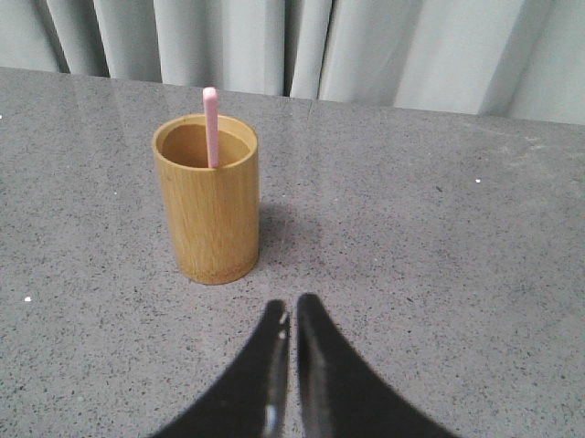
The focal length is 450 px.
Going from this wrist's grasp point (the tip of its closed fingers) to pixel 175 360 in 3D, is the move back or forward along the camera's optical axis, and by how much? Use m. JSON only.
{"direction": "forward", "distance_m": 0.231}

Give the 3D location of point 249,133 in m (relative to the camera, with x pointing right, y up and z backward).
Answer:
(-0.032, 0.060, -0.359)

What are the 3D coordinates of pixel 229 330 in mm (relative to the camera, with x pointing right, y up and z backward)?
(-49, -100, -369)

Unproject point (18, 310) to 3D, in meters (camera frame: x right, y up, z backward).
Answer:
(-0.224, -0.085, -0.375)

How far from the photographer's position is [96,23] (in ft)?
2.251

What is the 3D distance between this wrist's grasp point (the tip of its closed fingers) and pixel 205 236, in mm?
254

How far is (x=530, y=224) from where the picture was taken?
1.601ft

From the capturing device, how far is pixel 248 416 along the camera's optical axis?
6.5cm

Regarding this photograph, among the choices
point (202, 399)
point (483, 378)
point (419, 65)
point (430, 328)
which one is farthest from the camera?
point (419, 65)

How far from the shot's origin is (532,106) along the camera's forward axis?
684mm

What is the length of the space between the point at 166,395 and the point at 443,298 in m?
0.246

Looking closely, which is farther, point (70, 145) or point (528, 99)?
point (528, 99)

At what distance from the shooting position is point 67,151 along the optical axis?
547 mm

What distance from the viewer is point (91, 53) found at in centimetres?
70.2

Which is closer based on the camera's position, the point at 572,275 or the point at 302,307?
the point at 302,307

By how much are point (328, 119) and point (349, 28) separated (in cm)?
12.1

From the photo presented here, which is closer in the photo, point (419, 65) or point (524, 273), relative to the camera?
point (524, 273)

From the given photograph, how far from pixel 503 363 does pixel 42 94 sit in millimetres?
662

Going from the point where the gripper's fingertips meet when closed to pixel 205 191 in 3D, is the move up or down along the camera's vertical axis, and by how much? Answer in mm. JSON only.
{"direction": "up", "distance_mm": 44}

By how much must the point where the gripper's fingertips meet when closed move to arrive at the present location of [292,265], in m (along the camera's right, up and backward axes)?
(0.000, -0.023, -0.309)

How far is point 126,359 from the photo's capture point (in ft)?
1.139

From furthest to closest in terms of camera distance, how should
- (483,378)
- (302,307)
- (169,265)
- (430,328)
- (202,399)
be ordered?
1. (169,265)
2. (430,328)
3. (483,378)
4. (302,307)
5. (202,399)

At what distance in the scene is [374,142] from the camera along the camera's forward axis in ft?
1.952

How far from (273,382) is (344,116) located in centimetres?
59.6

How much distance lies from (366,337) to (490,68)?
44.1 cm

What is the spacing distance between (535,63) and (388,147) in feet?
0.849

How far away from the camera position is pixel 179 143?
1.233 feet
